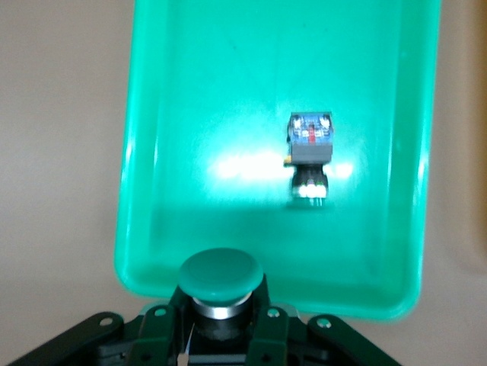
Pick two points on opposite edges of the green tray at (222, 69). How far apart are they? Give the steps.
Physical size ≈ 24.9 cm
Opposite edges: (125, 140), (428, 161)
Size in the image = √((428 - 125)² + (161 - 140)²) = 304 px
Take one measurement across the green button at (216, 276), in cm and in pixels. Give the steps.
Physical size ≈ 3.8 cm
Opposite edges: (179, 276), (262, 276)
Size in the image = 262 - 179 = 83 px
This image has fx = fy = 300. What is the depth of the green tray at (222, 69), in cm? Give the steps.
Depth = focal length × physical size / size in the image = 300 × 24.9 / 304 = 24.6 cm
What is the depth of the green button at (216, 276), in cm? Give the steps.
Depth = focal length × physical size / size in the image = 300 × 3.8 / 83 = 13.7 cm
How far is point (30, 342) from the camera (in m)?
0.278
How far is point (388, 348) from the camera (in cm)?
25.4
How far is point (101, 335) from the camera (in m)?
0.102
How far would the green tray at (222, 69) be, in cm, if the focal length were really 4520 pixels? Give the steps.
Depth = focal length × physical size / size in the image = 4520 × 24.9 / 304 = 370.2 cm
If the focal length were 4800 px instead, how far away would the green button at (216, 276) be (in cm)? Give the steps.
Depth = focal length × physical size / size in the image = 4800 × 3.8 / 83 = 219.8 cm
